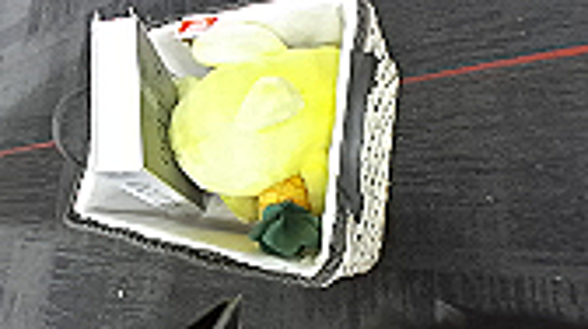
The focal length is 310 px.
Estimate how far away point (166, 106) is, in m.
0.37
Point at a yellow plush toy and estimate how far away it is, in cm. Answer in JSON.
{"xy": [253, 117], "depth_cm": 28.8}
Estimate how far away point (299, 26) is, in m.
0.34
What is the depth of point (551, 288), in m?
0.31
